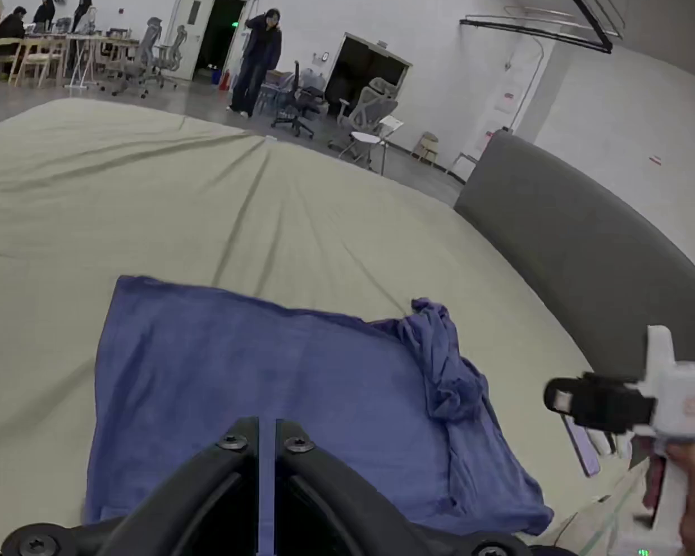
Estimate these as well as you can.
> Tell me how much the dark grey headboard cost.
Can't tell from the photo
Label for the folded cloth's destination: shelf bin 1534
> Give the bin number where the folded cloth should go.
The folded cloth should go in shelf bin 1534.
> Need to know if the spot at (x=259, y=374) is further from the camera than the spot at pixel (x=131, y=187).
nope
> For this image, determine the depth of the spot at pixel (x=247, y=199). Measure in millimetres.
Roughly 671 mm from the viewpoint.
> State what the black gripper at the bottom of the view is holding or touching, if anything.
The black gripper's jaws appear closed in front of the blue-purple cloth, with no object clearly held between them.
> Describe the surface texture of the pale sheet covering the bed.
Plain, with creases and wrinkles
